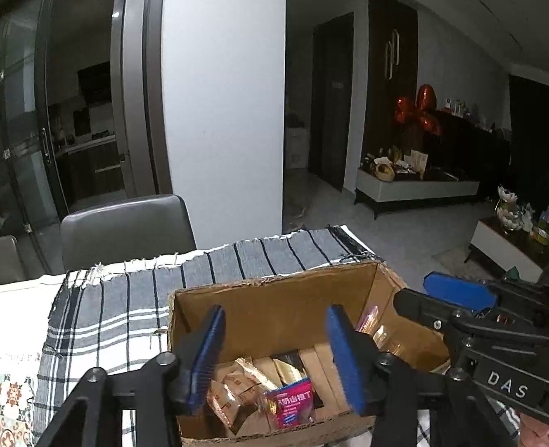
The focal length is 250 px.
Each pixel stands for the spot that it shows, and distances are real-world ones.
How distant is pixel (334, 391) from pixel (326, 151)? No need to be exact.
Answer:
303 centimetres.
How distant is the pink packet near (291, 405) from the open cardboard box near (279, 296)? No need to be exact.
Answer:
13 centimetres.
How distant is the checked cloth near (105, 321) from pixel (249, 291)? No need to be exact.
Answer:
31 centimetres.
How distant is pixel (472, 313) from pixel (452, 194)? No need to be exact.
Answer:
312 centimetres.
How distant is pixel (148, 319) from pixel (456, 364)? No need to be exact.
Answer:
43 centimetres.
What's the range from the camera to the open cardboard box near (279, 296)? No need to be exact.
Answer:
25 centimetres.
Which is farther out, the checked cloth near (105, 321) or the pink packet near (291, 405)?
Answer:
The checked cloth.
